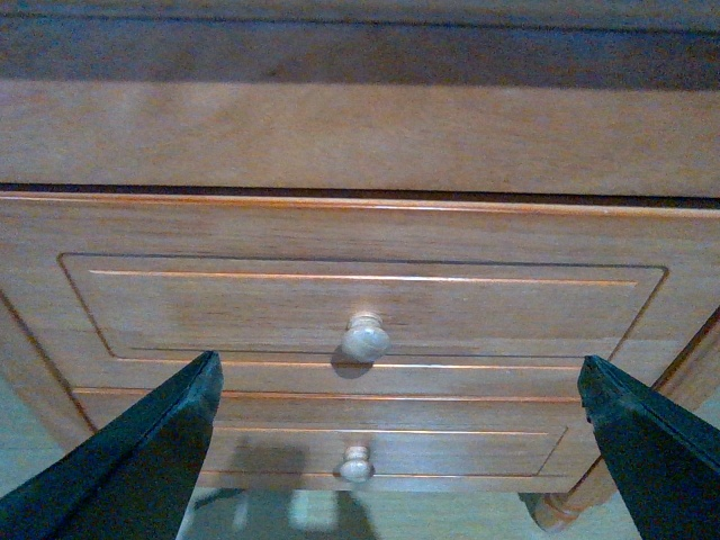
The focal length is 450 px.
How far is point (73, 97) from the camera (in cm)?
16.2
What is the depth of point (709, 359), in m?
0.252
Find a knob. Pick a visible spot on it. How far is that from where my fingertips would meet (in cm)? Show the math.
Where the fingertips would meet: pixel (398, 371), depth: about 10.2 cm
Knob: pixel (366, 336), depth: about 22.7 cm
Ahead = object depth - fingertip depth = 22.7 - 10.2 = 12.5 cm
Right of the fingertips: about -0.6 cm
Down from the fingertips: about 0.9 cm
Distance = sqrt(ahead^2 + right^2 + down^2) = sqrt(12.5^2 + (-0.6)^2 + 0.9^2) = 12.5 cm
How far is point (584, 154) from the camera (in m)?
0.178
